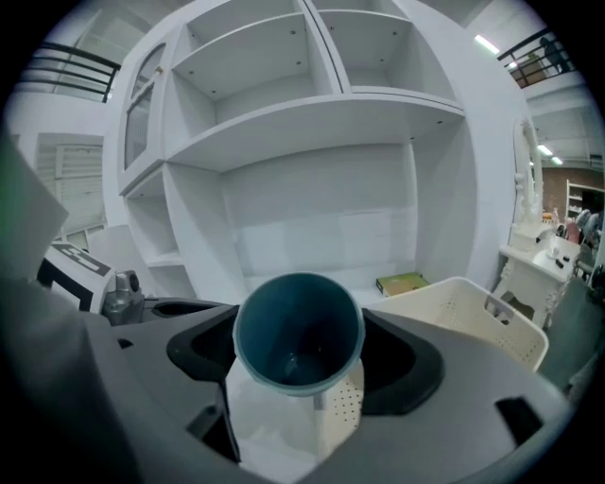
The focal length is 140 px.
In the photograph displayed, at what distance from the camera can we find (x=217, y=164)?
15.17 inches

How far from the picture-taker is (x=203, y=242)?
0.368m

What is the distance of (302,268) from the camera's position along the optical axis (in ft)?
1.781

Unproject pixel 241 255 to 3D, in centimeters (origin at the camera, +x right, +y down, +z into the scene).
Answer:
(-25.4, 6.7, 56.4)

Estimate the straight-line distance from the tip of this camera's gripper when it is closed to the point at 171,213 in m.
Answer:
0.366

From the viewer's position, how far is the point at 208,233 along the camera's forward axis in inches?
15.38

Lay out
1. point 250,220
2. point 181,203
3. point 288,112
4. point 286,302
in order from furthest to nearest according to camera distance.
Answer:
1. point 250,220
2. point 181,203
3. point 288,112
4. point 286,302

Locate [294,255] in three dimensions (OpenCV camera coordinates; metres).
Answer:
(-0.031, 0.061, 0.534)

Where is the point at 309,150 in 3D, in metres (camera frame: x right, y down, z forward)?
(0.023, -0.295, 0.430)

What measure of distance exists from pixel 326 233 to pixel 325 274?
15.4 centimetres

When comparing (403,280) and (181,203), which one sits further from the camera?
(403,280)

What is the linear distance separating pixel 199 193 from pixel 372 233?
1.903 ft

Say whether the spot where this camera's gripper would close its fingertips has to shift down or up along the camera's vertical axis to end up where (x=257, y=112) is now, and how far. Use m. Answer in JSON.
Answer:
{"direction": "up", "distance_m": 0.279}

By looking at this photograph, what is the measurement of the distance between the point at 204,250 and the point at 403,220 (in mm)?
663

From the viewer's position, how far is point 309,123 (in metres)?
0.253

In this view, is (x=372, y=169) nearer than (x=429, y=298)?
No

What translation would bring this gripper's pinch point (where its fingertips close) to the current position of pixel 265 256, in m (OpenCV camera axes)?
(-0.141, 0.014, 0.445)

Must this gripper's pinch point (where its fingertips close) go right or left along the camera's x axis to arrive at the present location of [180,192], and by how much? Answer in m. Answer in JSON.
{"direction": "left", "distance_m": 0.306}

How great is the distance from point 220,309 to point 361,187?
498mm

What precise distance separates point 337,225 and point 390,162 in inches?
11.47

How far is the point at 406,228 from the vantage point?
1.506ft

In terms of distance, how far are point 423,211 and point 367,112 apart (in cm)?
37.3

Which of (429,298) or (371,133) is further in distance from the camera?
(371,133)

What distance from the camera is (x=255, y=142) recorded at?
30.3 cm

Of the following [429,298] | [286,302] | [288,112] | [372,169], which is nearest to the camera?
[286,302]

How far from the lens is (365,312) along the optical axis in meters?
0.075

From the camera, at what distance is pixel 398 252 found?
485mm
